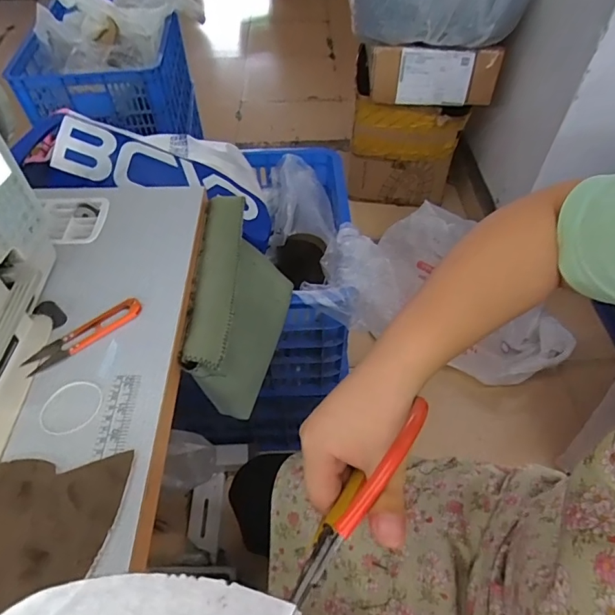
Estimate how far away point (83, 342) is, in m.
0.44
